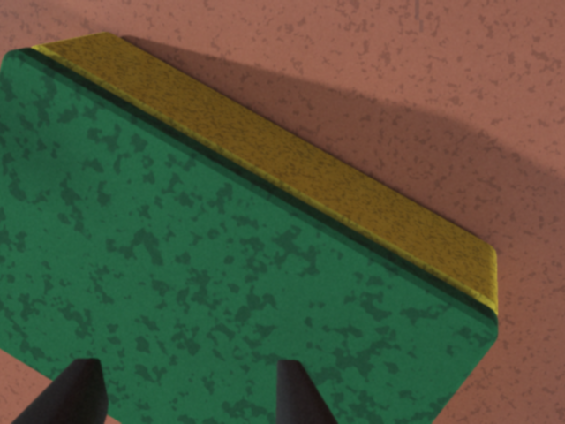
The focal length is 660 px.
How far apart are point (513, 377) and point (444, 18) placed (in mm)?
80

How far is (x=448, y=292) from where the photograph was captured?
11.2 centimetres

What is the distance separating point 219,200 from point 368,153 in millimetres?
40

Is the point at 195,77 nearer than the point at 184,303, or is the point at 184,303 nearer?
the point at 184,303

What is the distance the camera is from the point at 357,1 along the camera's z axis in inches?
5.17

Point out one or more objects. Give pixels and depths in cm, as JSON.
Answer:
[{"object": "sponge", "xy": [204, 252], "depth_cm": 12.0}]

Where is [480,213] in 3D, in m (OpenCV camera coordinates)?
(0.041, 0.000, 0.139)

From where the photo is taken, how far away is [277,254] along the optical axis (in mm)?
116

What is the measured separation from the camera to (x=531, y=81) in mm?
128

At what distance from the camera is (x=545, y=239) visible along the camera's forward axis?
0.137 m

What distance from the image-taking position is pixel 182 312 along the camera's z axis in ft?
0.415

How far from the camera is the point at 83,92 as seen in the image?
0.382 ft

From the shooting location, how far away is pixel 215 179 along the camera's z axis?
115mm

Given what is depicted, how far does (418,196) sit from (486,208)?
0.047 ft

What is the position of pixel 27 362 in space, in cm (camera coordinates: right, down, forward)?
(-5.5, 3.2, 14.3)

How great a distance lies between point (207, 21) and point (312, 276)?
61 millimetres
